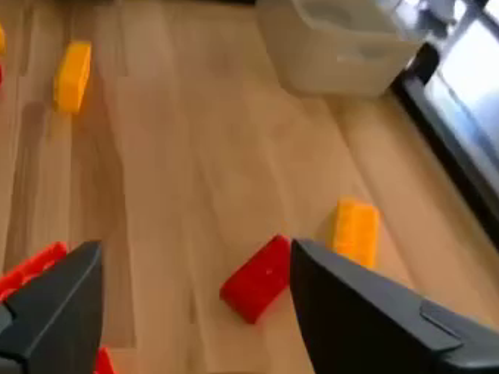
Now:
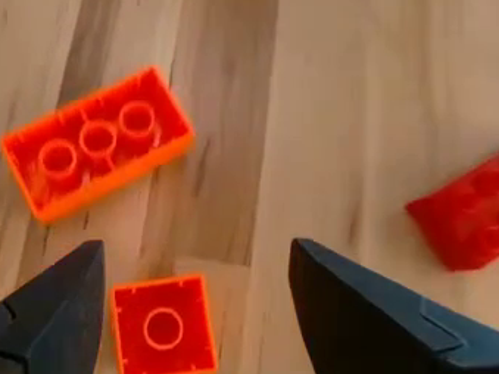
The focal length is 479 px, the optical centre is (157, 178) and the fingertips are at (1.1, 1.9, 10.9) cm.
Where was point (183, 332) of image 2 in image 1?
out of view
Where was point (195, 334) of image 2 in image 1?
out of view
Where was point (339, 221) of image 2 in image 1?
[183, 309]
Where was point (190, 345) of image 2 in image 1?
out of view
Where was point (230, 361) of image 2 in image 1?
out of view
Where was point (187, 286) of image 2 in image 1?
[100, 354]
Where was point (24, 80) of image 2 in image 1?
out of view
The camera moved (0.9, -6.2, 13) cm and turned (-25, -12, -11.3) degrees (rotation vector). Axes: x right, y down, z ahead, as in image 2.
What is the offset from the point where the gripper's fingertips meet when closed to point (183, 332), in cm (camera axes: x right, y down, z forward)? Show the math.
In image 1: out of view, so can't triangulate
Depth by eye ≈ 15.7 cm
Right of the camera = (x − centre x) × depth / focal length = (183 − 157) × 15.7 / 479 = 0.9 cm
Down from the camera = (y − centre y) × depth / focal length = (332 − 178) × 15.7 / 479 = 5.0 cm
From the fingertips = (right, down, depth) − fingertips = (0.9, 5.0, 15.7) − (1.1, 1.9, 10.9) = (-0.2, 3.1, 4.8) cm
Between the fingers? no
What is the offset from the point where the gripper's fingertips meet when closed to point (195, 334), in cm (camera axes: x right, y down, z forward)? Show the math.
In image 1: out of view, so can't triangulate
Depth by eye ≈ 15.7 cm
Right of the camera = (x − centre x) × depth / focal length = (195 − 157) × 15.7 / 479 = 1.2 cm
Down from the camera = (y − centre y) × depth / focal length = (334 − 178) × 15.7 / 479 = 5.1 cm
From the fingertips = (right, down, depth) − fingertips = (1.2, 5.1, 15.7) − (1.1, 1.9, 10.9) = (0.1, 3.2, 4.8) cm
Between the fingers? no
